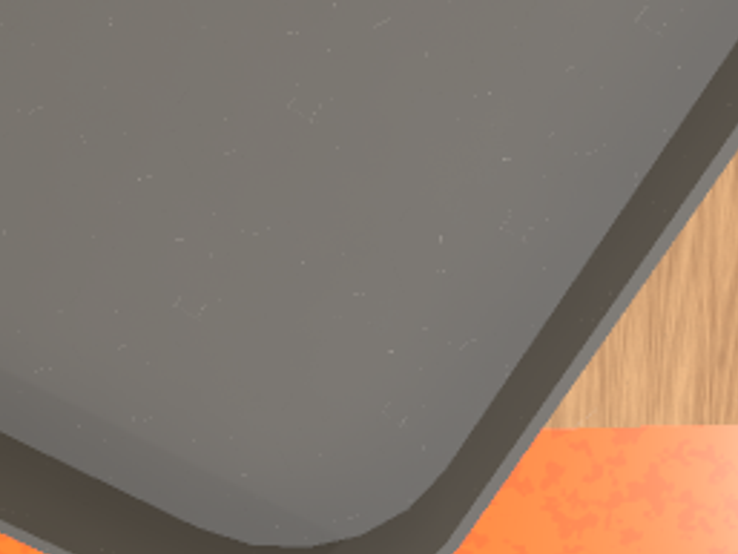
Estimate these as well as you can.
What is the true 3D distance from point 257,93 to the tray at 245,147?
a: 0.6 inches b: 1.0 inches
a

What depth would a depth sensor at the camera report for the tray at 245,147?
a: 29.3 inches b: 15.4 inches
b

In this picture, how far from the camera is point 30,1?
a: 14.9 inches b: 10.5 inches
a

What depth does the camera see point 300,127 at?
a: 8.2 inches b: 4.4 inches c: 15.3 inches
c

I need to know if point 87,70 is closer than 6 inches to the camera.
a: Yes b: No
b

What's the distance from my viewpoint to point 257,93?
a: 9.4 inches b: 15.1 inches
b

Give the depth of point 33,377 relative to the camera.
a: 29.3 inches b: 16.4 inches
b

What depth would a depth sensor at the camera report for point 475,104?
a: 43.8 inches b: 74.7 inches c: 15.1 inches d: 25.7 inches
c

